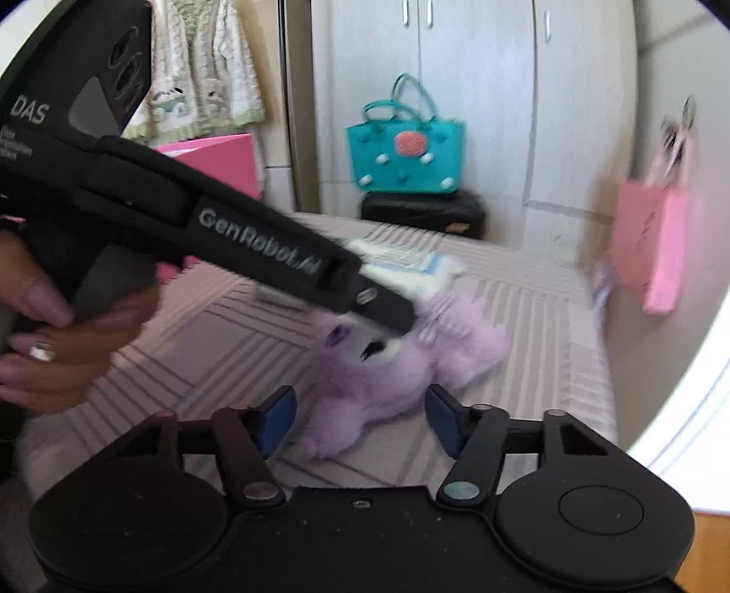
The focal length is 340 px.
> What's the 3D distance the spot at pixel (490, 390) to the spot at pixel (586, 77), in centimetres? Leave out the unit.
105.7
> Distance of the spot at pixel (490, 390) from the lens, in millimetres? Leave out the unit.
175
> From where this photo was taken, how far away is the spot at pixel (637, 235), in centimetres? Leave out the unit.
59.8
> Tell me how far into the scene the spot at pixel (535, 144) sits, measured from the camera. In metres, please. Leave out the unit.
0.830
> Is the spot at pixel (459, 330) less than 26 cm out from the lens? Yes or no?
Yes.
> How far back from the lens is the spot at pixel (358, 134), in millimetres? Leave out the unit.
819
